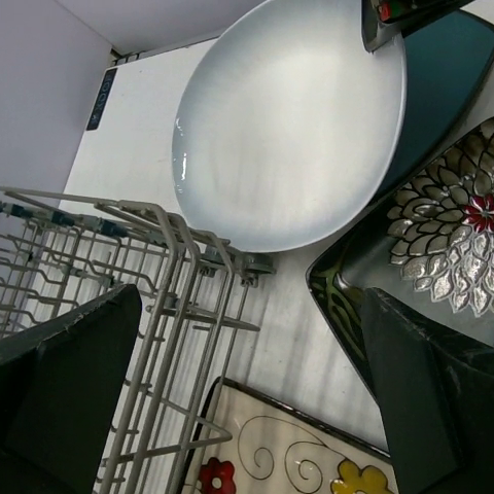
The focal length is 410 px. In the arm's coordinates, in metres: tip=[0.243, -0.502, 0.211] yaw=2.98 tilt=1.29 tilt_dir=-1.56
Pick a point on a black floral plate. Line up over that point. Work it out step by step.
Black floral plate: at (484, 244)
Where the gripper would land: (388, 348)
Gap right in the image ~ 0.076 m
Gap up in the image ~ 0.065 m
Image right, in the arm's axes = (cos(yaw), sin(yaw)) = (cos(2.98), sin(2.98)) = (-0.987, 0.161)
Image up, in the arm's axes = (-sin(yaw), cos(yaw)) = (-0.161, -0.987)
Move = gap right * image right + gap up * image up = 0.076 * (-0.987, 0.161) + 0.065 * (-0.161, -0.987) = (-0.085, -0.052) m
Goal = tip + move = (0.243, -0.502) + (-0.085, -0.052) = (0.158, -0.554) m
Length of the move = sqrt((-0.085)**2 + (-0.052)**2) = 0.100 m
Lined up already (within 0.02 m)? 0.100 >= 0.02, so no
